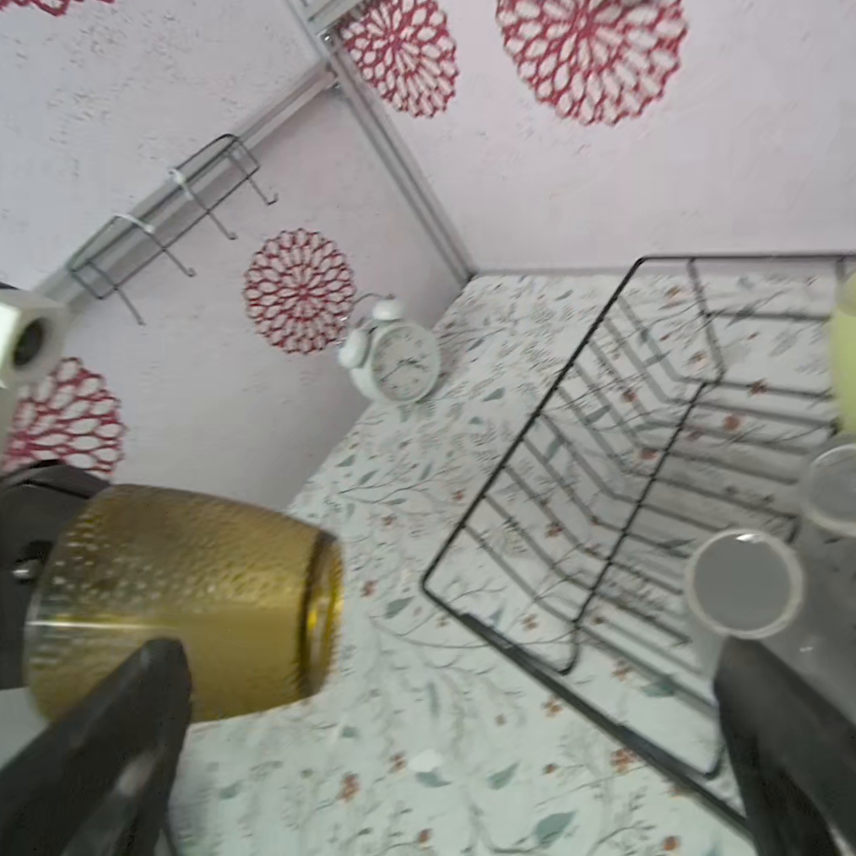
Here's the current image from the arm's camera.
**From this photo, how wide is the white twin-bell alarm clock near <391, 350>? No need to be exact.**
Approximately 0.13 m.

**Report the depth value at the white twin-bell alarm clock near <391, 350>. No need to be exact.**
The camera is 0.72 m from the white twin-bell alarm clock near <391, 350>.

**depth from camera for the amber tumbler near <211, 571>
No need to be exact.**
Depth: 0.17 m.

